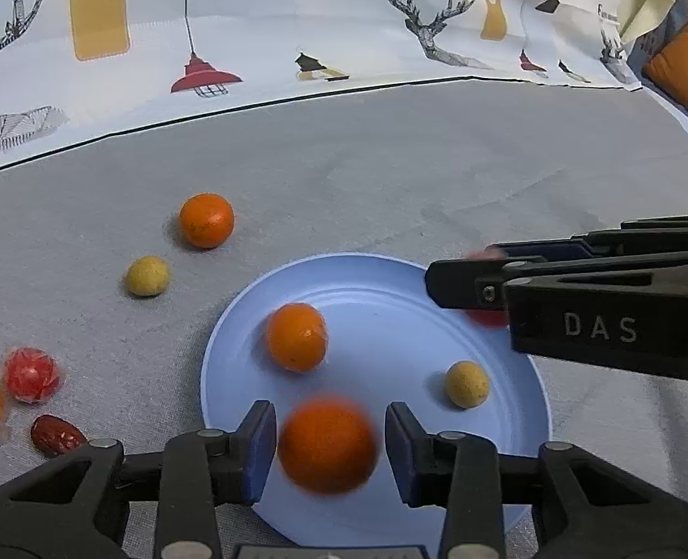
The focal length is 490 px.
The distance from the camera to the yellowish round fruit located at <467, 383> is 282 mm.
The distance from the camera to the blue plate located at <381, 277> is 326 mm.
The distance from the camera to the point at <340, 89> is 530 mm.
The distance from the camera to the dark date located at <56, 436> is 202 mm.
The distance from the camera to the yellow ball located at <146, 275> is 286 mm.
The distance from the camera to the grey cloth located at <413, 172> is 450 mm.
